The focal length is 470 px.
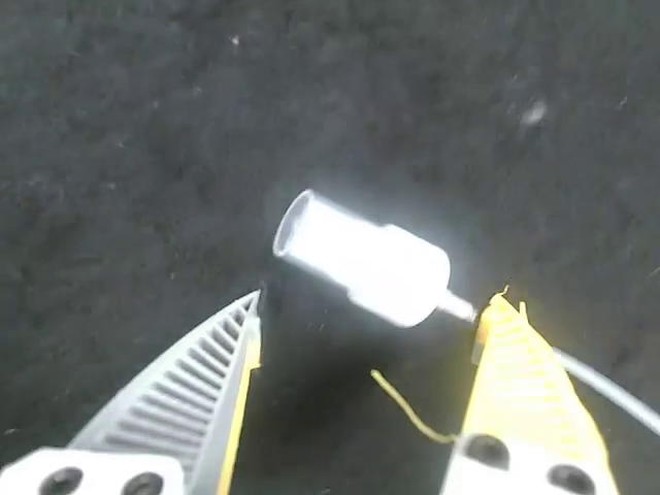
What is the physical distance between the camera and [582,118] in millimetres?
142

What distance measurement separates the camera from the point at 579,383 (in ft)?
0.54

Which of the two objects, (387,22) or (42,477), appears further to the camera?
(387,22)

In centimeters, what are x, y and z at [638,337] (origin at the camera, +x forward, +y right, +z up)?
(16.8, 11.5, -3.4)

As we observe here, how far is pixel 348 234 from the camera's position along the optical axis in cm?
12.7

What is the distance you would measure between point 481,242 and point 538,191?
0.02 meters

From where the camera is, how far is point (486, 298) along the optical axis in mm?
147

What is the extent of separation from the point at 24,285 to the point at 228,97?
6.7 cm

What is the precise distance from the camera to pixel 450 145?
5.23 inches

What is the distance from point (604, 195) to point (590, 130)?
0.072 feet

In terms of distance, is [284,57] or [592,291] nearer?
[284,57]

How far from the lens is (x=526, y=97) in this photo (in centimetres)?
13.5

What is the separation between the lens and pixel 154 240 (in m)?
0.12

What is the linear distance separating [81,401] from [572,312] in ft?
0.50

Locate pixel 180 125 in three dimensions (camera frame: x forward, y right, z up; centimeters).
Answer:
(11.4, -3.3, 2.8)

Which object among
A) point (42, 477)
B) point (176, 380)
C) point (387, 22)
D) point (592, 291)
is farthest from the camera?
point (592, 291)

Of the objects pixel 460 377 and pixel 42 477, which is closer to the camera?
pixel 42 477

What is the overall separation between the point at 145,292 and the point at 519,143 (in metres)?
0.11

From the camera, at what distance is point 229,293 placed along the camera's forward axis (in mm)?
125

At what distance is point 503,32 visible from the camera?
0.13m

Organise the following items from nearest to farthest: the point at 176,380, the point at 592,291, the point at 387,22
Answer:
the point at 176,380 < the point at 387,22 < the point at 592,291

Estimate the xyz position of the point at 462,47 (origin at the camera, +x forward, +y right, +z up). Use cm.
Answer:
(12.8, 3.9, 5.3)

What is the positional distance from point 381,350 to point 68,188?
95 millimetres
